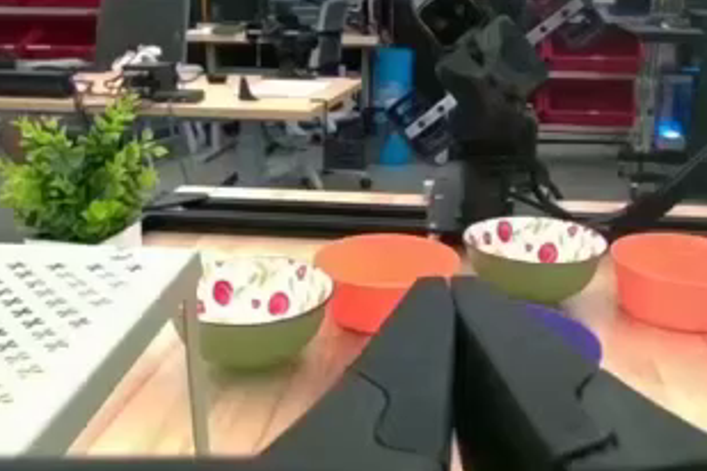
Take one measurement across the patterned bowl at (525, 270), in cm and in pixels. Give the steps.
Physical size: about 10.2 cm
Opposite edges: (470, 260), (598, 260)
Size in pixels = 598 - 470 = 128 px
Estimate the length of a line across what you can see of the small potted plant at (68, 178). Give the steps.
Physical size: about 11.6 cm
Opposite edges: (0, 193), (154, 161)
Size in pixels = sqrt((154 - 0)^2 + (193 - 161)^2) = 157 px
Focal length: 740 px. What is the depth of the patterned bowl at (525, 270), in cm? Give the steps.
Depth = focal length * physical size / size in pixels = 740 * 10.2 / 128 = 59.0 cm
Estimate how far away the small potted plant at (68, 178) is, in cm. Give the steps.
Depth = focal length * physical size / size in pixels = 740 * 11.6 / 157 = 54.7 cm
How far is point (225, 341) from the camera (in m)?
0.466
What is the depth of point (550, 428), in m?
0.063
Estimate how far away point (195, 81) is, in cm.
255.5
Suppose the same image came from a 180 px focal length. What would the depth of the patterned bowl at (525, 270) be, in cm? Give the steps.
Depth = focal length * physical size / size in pixels = 180 * 10.2 / 128 = 14.3 cm
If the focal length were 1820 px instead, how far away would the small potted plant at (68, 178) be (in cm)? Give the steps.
Depth = focal length * physical size / size in pixels = 1820 * 11.6 / 157 = 134.5 cm
